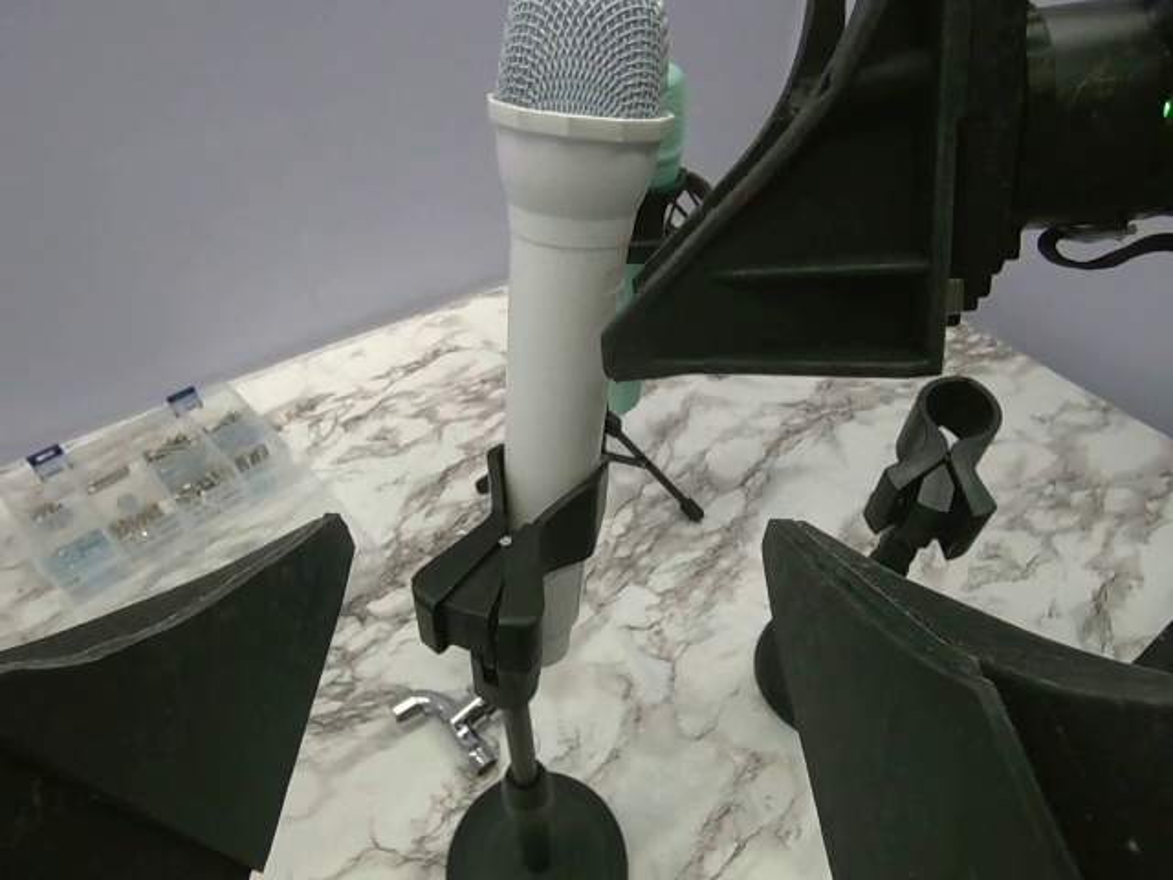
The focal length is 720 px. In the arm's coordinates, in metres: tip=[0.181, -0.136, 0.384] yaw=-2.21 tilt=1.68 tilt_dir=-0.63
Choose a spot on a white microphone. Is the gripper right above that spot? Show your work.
White microphone: pixel (580, 118)
Going straight down, the gripper lands: below the image
Error right in the image ≈ 0.002 m
Error up in the image ≈ 0.084 m
Image right, in the arm's axes = (cos(yaw), sin(yaw)) = (cos(-2.21), sin(-2.21)) = (-0.597, -0.803)
Image up, in the arm's axes = (-sin(yaw), cos(yaw)) = (0.803, -0.597)
Move = error right × image right + error up × image up = 0.002 × (-0.597, -0.803) + 0.084 × (0.803, -0.597) = (0.066, -0.052) m
Goal = tip + move = (0.181, -0.136) + (0.066, -0.052) = (0.247, -0.188) m
Length of the move = √(0.066² + (-0.052)²) = 0.084 m
Lined up (within 0.02 m)? 0.084 ≥ 0.02, so no
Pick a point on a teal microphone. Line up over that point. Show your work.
Teal microphone: pixel (666, 191)
Going straight down, the gripper lands: below the image
Error right in the image ≈ 0.046 m
Error up in the image ≈ 0.275 m
Image right, in the arm's axes = (cos(yaw), sin(yaw)) = (cos(-2.21), sin(-2.21)) = (-0.597, -0.803)
Image up, in the arm's axes = (-sin(yaw), cos(yaw)) = (0.803, -0.597)
Move = error right × image right + error up × image up = 0.046 × (-0.597, -0.803) + 0.275 × (0.803, -0.597) = (0.193, -0.201) m
Goal = tip + move = (0.181, -0.136) + (0.193, -0.201) = (0.374, -0.337) m
Length of the move = √(0.193² + (-0.201)²) = 0.279 m
Lined up to begin with (within 0.02 m)? 0.279 ≥ 0.02, so no
